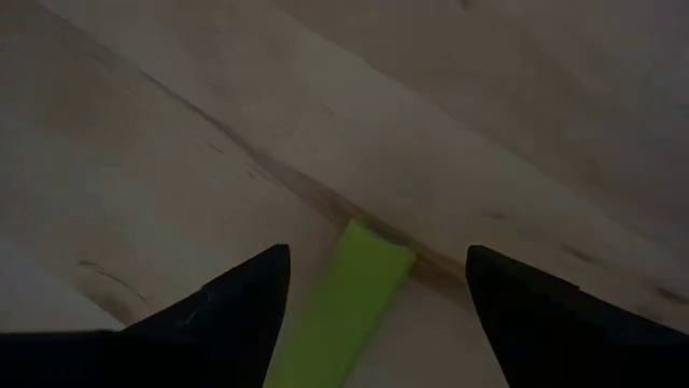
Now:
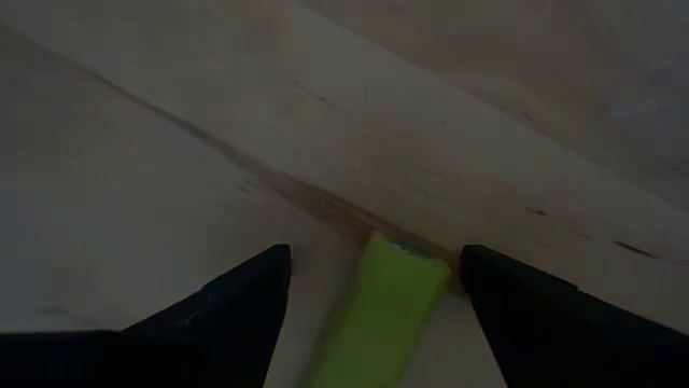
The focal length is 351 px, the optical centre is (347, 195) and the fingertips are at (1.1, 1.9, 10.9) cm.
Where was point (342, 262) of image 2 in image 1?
[326, 242]
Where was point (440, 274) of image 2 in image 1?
[406, 259]
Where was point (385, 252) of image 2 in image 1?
[359, 236]
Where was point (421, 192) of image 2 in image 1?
[399, 193]
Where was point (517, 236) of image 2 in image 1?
[478, 236]
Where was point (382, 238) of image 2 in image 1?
[359, 224]
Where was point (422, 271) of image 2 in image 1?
[391, 254]
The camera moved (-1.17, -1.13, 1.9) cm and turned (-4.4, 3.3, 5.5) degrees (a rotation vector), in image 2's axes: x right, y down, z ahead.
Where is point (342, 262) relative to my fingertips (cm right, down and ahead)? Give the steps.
Match in image 1: (326, 242)
Lens distortion: small
With the camera's turn undone = (326, 242) rotated by (4.4, -3.3, -5.5) degrees = (309, 218)
Shift in y = 218 - 262 = -44 px
Pixels from centre = 218 - 195 = 23 px
Depth = (focal length * move down - pixels from centre * move ahead) / shift = (351 * (-1.13) - 23 * 1.9) / (-44) = (-396.63 - 43.7) / (-44) = -440.33 / (-44) = 10.0 cm
Right of the camera = (x - centre x) * depth / focal length = (342 - 347) * 10.0 / 351 = -0.1 cm
Down from the camera = (y - centre y) * depth / focal length = (262 - 195) * 10.0 / 351 = 1.9 cm
Offset = (right, down, depth) - fingertips = (-0.1, 1.9, 10.0) - (1.1, 1.9, 10.9) = (-1.2, 0.0, -0.9) cm
Is that point where the fingertips would close? yes
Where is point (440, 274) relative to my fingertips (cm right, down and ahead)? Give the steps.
Match in image 1: (406, 259)
Lens distortion: small
With the camera's turn undone = (406, 259) rotated by (4.4, -3.3, -5.5) degrees = (389, 226)
Shift in x = 389 - 440 = -51 px
Pixels from centre = 389 - 347 = 42 px
Depth = (focal length * move right - pixels from centre * move ahead) / shift = (351 * (-1.17) - 42 * 1.9) / (-51) = (-410.67 - 79.8) / (-51) = -490.47 / (-51) = 9.6 cm
Right of the camera = (x - centre x) * depth / focal length = (440 - 347) * 9.6 / 351 = 2.5 cm
Down from the camera = (y - centre y) * depth / focal length = (274 - 195) * 9.6 / 351 = 2.2 cm
Offset = (right, down, depth) - fingertips = (2.5, 2.2, 9.6) - (1.1, 1.9, 10.9) = (1.4, 0.3, -1.3) cm
Is that point where the fingertips would close? yes
